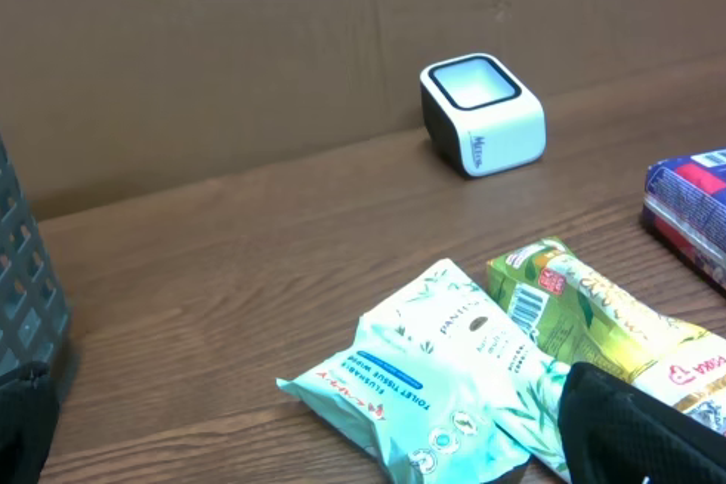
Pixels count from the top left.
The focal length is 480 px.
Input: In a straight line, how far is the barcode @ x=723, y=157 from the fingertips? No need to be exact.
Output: 37 cm.
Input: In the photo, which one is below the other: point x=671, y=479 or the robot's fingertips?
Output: Point x=671, y=479.
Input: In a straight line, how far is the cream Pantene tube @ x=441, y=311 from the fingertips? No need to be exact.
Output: 22 cm.
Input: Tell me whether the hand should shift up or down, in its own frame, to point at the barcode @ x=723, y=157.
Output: Down.
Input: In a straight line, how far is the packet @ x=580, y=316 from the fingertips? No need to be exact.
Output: 22 cm.
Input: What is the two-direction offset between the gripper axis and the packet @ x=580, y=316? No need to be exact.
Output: 15 cm right / 9 cm down.
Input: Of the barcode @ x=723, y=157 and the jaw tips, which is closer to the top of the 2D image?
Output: The barcode @ x=723, y=157.
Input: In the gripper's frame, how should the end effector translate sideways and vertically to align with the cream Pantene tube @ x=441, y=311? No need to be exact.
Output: 9 cm right / 11 cm down.
